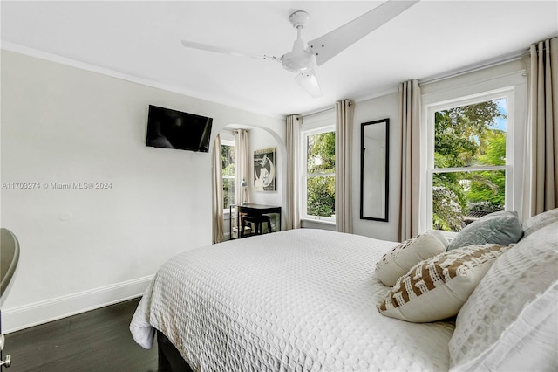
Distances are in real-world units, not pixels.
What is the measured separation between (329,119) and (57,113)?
3.31m

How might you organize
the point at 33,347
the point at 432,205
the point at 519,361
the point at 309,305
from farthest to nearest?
the point at 432,205
the point at 33,347
the point at 309,305
the point at 519,361

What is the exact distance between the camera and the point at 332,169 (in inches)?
162

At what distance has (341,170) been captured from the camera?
12.0 ft

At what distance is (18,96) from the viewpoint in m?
2.17

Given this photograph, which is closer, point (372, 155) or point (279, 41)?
point (279, 41)

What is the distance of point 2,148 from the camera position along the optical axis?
2107 mm

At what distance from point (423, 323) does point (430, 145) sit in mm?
2598

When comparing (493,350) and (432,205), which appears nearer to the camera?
(493,350)

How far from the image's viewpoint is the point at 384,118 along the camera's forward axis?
10.7ft

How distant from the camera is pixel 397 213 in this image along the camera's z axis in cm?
313

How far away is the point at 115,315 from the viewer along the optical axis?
7.88ft

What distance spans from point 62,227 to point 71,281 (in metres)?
0.52

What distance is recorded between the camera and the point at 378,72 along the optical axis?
273 centimetres

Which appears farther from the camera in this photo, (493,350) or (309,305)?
(309,305)

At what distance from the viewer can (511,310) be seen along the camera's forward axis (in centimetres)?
62

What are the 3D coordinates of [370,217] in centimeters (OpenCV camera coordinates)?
(121, 41, 340)

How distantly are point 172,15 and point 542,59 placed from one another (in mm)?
2965

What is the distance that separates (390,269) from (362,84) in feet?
8.11

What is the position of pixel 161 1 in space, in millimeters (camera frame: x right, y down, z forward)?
(-761, -1197, 1659)

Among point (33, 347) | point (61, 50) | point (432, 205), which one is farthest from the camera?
point (432, 205)

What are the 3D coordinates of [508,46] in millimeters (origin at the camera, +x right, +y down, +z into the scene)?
(1980, -1198, 2203)

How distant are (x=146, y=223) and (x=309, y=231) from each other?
72.7 inches
